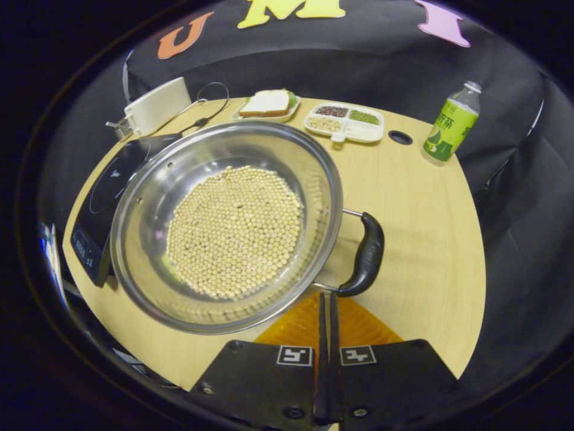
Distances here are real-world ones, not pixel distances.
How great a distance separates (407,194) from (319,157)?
0.525 feet

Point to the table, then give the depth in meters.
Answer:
(418, 240), 0.201 meters

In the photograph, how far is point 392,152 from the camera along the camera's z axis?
0.980ft

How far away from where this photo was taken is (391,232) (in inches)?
8.37

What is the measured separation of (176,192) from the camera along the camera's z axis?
0.250m

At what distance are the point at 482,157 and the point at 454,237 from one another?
61.7 centimetres

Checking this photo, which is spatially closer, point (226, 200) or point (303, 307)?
point (303, 307)

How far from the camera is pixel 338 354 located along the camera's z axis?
6.0 centimetres

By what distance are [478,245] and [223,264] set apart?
351mm

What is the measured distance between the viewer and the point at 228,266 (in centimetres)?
19.8

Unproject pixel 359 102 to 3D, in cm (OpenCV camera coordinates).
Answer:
(21.6, -42.8, 50.3)

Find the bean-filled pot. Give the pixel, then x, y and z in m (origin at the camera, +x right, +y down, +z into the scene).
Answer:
[227,224], at (-0.072, 0.012, 0.226)

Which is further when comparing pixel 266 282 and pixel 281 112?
pixel 281 112

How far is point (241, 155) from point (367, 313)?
0.256 metres

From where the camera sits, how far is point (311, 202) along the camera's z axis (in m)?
0.199

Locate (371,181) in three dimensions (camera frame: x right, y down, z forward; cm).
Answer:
(12.3, -5.8, 26.2)

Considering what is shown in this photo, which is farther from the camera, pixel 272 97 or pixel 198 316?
pixel 272 97

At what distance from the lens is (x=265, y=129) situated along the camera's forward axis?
8.91 inches

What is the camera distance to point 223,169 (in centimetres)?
26.5
